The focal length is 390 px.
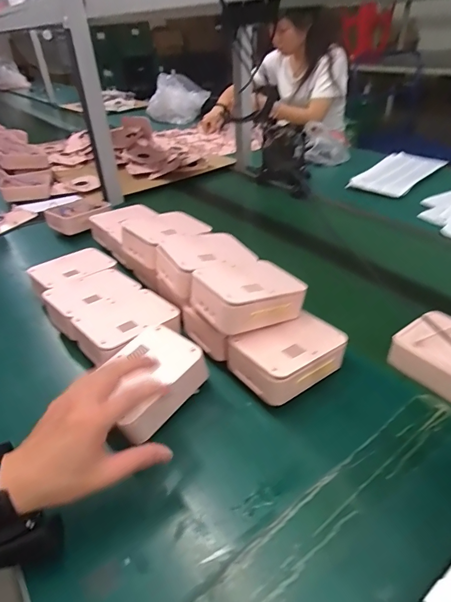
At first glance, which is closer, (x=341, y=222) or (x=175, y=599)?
(x=175, y=599)

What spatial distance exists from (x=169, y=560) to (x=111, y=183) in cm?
84.5

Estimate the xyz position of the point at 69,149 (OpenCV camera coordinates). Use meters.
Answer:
(-0.549, -0.531, 1.367)

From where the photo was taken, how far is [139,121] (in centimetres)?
139.2

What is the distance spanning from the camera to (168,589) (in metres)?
0.333

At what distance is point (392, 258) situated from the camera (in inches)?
33.53

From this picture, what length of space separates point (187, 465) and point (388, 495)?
204mm

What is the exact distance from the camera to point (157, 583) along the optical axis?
338 mm

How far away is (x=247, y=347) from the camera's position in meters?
0.469

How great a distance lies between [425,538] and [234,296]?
29.1 cm

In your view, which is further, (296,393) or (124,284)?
(124,284)

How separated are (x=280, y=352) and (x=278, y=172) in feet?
2.538

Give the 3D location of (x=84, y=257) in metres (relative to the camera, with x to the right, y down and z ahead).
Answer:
(-0.257, -0.080, 0.710)

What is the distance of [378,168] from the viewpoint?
1103 mm

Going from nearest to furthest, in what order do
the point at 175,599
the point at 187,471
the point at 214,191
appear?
the point at 175,599 < the point at 187,471 < the point at 214,191

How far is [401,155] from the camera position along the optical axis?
1.171m

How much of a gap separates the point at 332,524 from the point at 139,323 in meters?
0.329

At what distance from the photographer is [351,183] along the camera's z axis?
101.3cm

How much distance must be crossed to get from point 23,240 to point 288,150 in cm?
74.0

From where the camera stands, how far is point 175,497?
39.4 cm

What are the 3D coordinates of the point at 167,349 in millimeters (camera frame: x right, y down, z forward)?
(-72, 60, 482)

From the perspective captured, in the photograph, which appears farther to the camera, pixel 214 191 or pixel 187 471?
pixel 214 191

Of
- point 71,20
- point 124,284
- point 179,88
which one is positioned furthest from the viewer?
point 179,88
